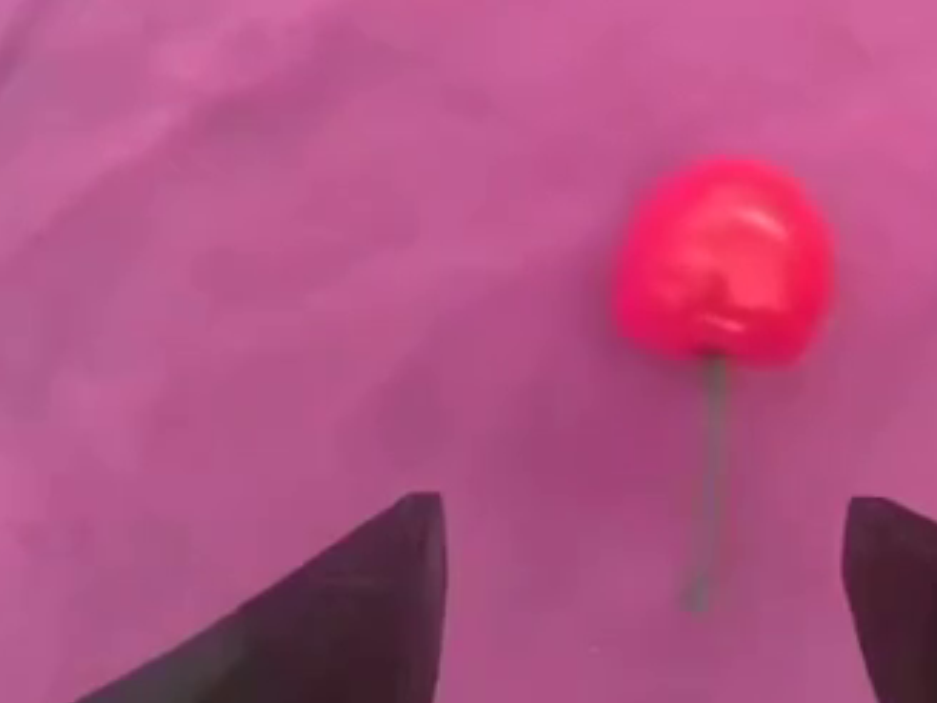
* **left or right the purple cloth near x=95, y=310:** Left
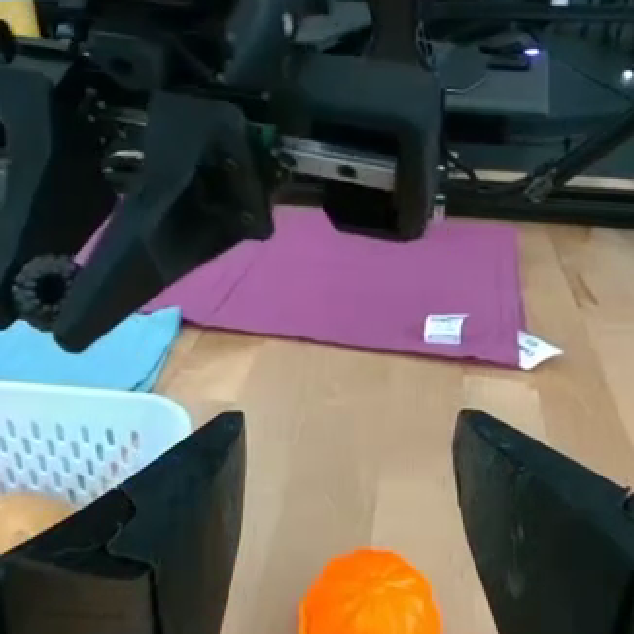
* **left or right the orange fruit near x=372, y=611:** Right
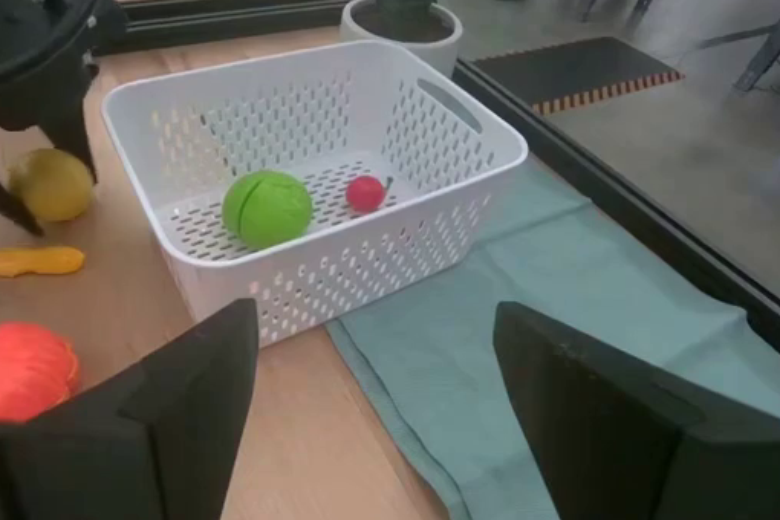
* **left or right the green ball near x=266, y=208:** Left
